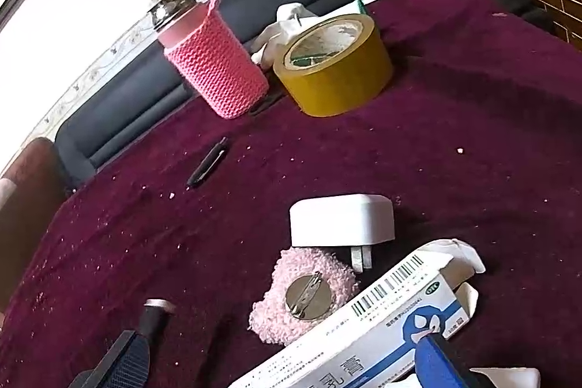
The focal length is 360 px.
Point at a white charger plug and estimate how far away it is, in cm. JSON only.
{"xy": [340, 222], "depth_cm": 17.1}
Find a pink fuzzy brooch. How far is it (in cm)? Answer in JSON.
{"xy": [305, 292], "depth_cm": 16.9}
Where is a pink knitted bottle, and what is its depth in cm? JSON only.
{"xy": [214, 60], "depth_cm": 35.9}
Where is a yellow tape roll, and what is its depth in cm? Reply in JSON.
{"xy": [334, 66], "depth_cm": 26.3}
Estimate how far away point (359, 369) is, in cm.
13.9
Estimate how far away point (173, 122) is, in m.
0.55
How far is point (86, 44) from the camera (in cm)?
132.4
